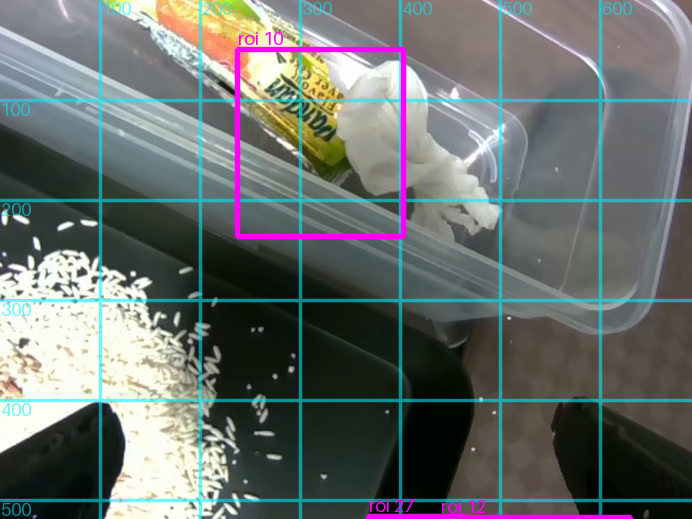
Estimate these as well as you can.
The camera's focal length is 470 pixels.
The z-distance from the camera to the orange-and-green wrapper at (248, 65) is 22.1cm.
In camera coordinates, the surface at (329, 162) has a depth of 21.7cm.
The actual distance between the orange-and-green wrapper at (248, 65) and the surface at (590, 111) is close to 15.6cm.
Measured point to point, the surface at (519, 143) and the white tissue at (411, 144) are 9.4cm apart.
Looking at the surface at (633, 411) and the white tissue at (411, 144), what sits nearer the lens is the white tissue at (411, 144).
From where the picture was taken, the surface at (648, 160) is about 16.2cm away.
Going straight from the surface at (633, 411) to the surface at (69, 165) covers 29.4cm.
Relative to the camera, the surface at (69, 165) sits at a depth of 17.6cm.
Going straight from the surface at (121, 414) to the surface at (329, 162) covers 14.0cm.
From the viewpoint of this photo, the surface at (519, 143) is 25.8cm away.
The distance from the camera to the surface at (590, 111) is 20.6cm.
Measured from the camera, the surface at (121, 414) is 18.7cm away.
